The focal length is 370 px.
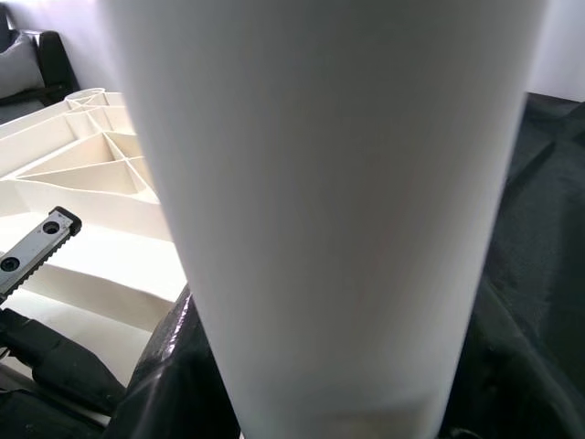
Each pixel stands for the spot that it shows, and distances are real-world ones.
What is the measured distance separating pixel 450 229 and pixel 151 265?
0.23 m

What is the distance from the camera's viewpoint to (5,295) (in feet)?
0.47

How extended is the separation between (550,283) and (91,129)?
0.48 metres

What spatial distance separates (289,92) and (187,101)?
0.01 metres

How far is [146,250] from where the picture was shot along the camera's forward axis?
258 mm

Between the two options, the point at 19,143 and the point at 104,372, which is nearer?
the point at 104,372

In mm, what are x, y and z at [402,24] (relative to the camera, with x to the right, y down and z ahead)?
(11, -19, 36)

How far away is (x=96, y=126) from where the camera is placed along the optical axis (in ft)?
1.45

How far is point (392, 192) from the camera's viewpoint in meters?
0.04

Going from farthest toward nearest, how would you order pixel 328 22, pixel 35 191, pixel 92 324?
pixel 35 191 → pixel 92 324 → pixel 328 22

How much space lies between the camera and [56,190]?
0.992 feet

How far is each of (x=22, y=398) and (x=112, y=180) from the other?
0.22m

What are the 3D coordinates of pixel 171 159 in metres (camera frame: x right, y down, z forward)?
(-0.015, -0.007, 0.046)

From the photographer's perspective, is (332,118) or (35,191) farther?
(35,191)

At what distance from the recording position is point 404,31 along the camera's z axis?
0.118ft

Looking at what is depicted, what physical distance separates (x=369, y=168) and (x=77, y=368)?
0.529ft

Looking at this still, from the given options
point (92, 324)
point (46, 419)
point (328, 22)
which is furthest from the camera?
point (92, 324)

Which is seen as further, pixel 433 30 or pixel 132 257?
pixel 132 257

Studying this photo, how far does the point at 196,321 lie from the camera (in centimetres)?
6.2

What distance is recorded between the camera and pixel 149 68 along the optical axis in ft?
0.13

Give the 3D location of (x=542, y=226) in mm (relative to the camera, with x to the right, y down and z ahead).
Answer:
(192, 8, 283)

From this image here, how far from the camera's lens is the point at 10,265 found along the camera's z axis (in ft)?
0.48
